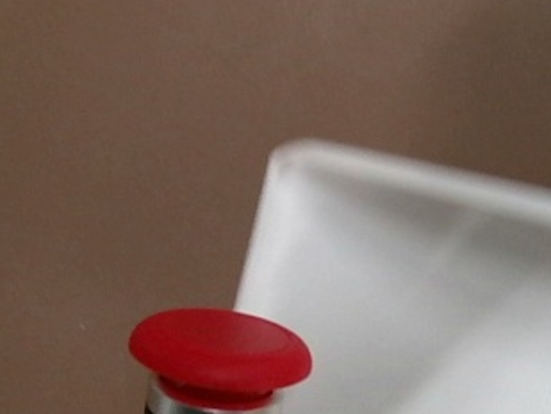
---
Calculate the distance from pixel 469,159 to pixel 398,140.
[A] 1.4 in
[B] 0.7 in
A
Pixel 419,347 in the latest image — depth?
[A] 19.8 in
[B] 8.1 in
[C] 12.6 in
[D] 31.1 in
C
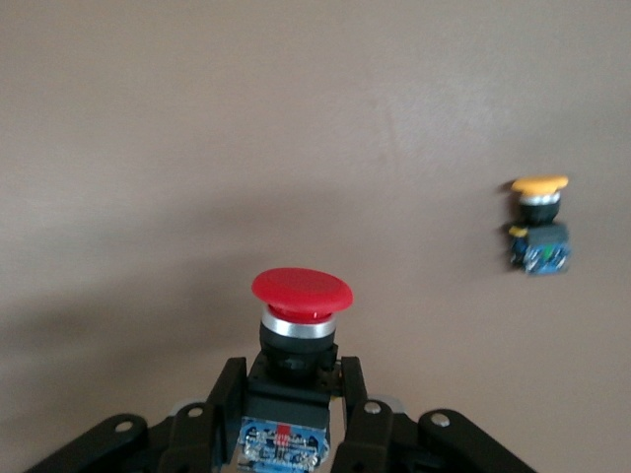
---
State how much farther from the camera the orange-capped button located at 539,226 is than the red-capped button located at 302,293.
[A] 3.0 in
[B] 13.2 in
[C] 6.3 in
C
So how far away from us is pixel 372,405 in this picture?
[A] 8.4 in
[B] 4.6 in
B
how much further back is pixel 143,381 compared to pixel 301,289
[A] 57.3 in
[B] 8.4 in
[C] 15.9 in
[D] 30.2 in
B
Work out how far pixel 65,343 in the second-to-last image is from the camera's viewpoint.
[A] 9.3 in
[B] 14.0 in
B
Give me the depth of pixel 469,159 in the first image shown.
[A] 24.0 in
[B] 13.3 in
B
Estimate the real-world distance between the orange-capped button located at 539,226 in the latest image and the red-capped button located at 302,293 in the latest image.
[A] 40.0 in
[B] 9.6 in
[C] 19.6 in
B
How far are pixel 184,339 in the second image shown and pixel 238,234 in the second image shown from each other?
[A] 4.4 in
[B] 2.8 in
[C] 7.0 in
A
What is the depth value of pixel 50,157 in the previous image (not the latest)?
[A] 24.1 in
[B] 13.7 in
B
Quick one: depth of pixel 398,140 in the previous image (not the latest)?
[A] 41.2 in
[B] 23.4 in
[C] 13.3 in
C
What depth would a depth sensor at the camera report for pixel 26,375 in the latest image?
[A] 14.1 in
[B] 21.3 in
A
